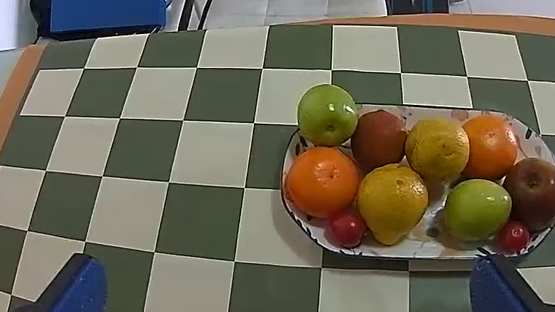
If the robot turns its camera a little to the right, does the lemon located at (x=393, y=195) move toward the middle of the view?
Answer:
yes
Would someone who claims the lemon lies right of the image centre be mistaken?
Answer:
no
